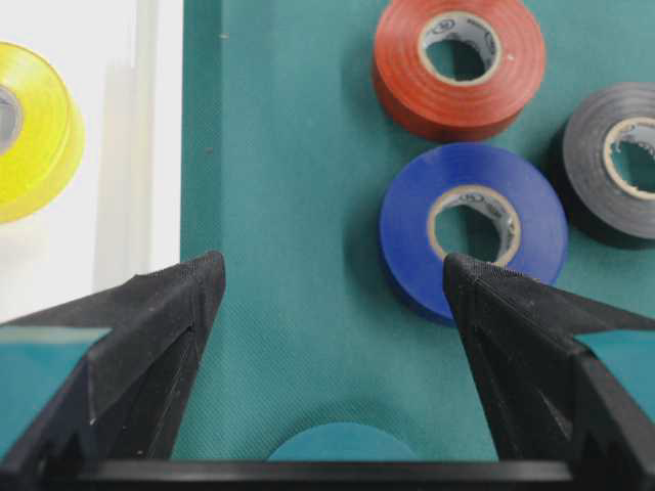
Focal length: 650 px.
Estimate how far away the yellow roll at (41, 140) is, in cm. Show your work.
Actual span ≈ 6.2 cm
Edges: (41, 58), (41, 207)
Span in pixels = 207 - 58 = 149 px
Distance from the camera = focal length × actual span / span in pixels = 650 × 6.2 / 149 = 27.0 cm
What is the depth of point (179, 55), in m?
0.25
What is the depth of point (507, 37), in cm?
28.7
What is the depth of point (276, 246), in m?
0.28
